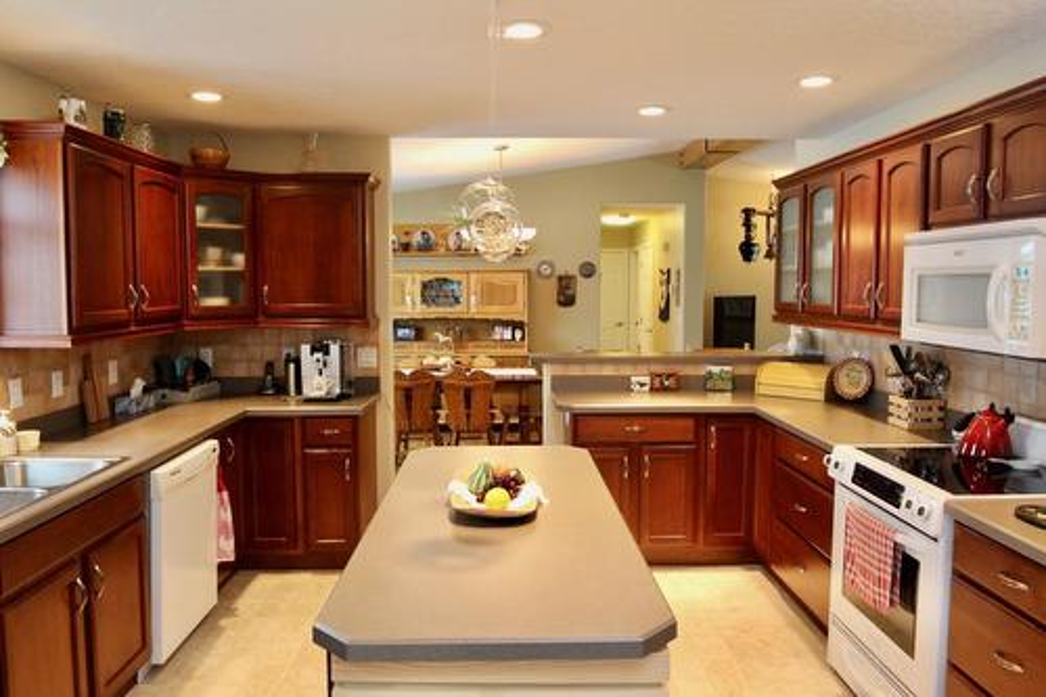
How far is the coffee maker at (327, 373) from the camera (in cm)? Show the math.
Edges: (324, 338), (324, 400)
Actual span ≈ 32.8 cm
Span in the image = 400 - 338 = 62 px
Focal length ≈ 800 px
Distance from the camera = focal length · actual span / span in the image = 800 · 32.8 / 62 = 423.2 cm
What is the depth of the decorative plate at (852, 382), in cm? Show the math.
Edges: (852, 357), (852, 402)
Actual span ≈ 22.7 cm
Span in the image = 402 - 357 = 45 px
Distance from the camera = focal length · actual span / span in the image = 800 · 22.7 / 45 = 403.6 cm
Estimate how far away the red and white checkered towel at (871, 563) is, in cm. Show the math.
Edges: (851, 502), (884, 612)
Actual span ≈ 37.7 cm
Span in the image = √((884 - 851)² + (612 - 502)²) = 115 px
Distance from the camera = focal length · actual span / span in the image = 800 · 37.7 / 115 = 262.3 cm
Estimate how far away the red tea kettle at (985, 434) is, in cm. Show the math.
Edges: (989, 403), (989, 459)
Actual span ≈ 19.3 cm
Span in the image = 459 - 403 = 56 px
Distance from the camera = focal length · actual span / span in the image = 800 · 19.3 / 56 = 275.7 cm
